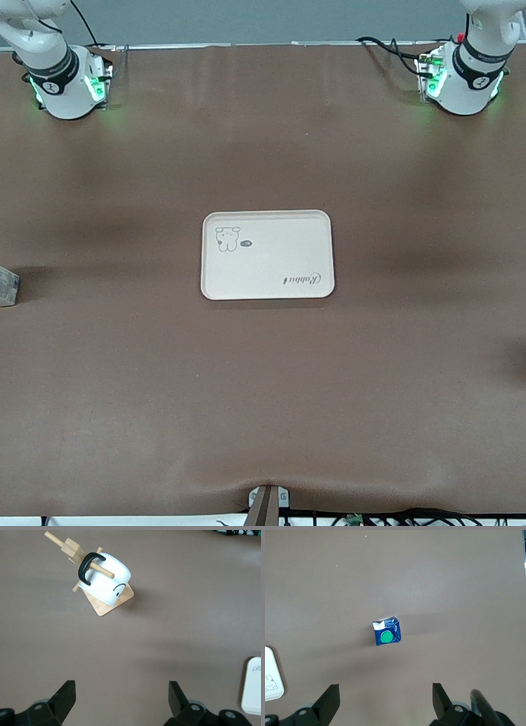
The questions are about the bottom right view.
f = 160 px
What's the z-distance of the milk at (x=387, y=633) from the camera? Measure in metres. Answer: It's 0.432 metres away.
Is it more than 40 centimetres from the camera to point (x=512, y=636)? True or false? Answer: true
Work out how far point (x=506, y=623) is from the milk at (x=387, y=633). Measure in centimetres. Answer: approx 52.2 centimetres
